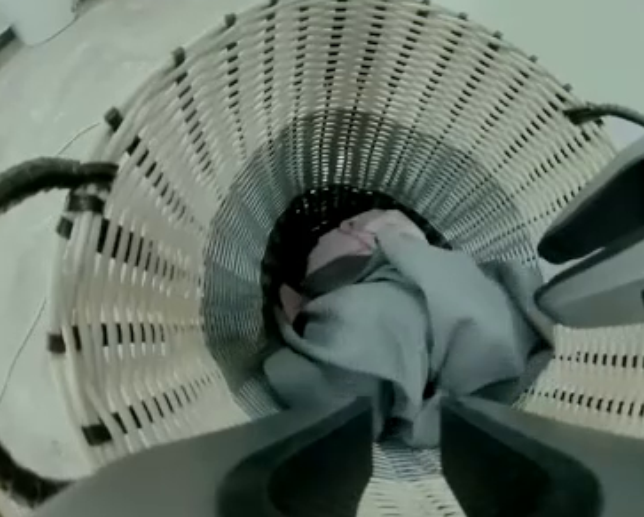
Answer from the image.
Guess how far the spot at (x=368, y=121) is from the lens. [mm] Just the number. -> 305
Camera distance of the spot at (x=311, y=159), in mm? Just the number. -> 357
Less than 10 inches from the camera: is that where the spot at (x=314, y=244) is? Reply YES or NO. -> NO
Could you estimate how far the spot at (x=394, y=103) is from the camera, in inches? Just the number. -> 11
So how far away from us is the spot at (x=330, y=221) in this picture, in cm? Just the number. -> 47
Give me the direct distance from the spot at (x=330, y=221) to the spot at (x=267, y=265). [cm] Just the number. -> 14
